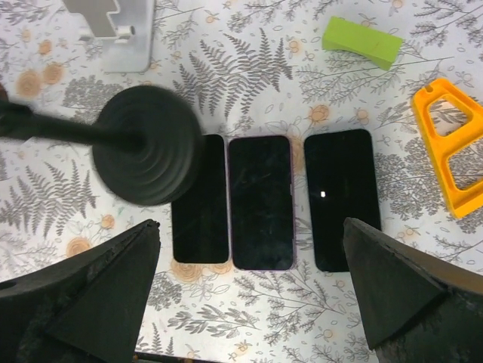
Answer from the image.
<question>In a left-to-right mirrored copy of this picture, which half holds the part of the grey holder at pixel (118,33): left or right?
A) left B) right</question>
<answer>B)</answer>
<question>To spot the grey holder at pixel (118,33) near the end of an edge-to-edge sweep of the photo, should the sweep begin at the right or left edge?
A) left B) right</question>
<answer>B)</answer>
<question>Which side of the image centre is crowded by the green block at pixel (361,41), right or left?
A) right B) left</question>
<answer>A)</answer>
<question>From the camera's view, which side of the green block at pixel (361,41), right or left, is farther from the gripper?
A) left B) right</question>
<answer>B)</answer>
